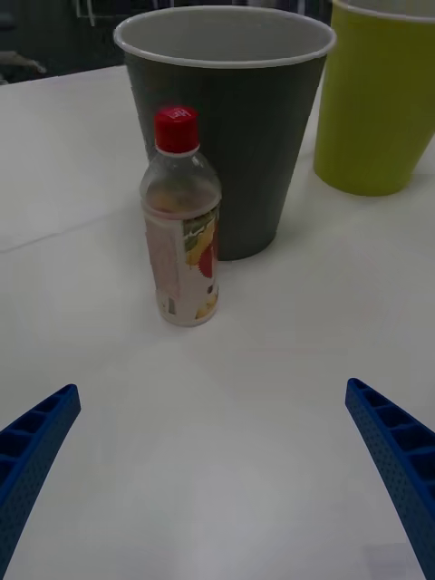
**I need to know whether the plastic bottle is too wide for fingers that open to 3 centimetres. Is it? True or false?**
true

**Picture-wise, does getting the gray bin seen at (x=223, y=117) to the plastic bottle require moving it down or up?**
down

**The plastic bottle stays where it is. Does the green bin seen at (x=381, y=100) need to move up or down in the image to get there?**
down

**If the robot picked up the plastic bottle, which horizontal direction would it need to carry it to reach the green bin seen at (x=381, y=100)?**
right

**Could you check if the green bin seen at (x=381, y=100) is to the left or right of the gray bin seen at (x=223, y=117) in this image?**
right

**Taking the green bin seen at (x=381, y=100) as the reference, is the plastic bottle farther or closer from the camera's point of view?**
closer

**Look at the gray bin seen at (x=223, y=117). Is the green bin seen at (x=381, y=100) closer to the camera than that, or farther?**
farther

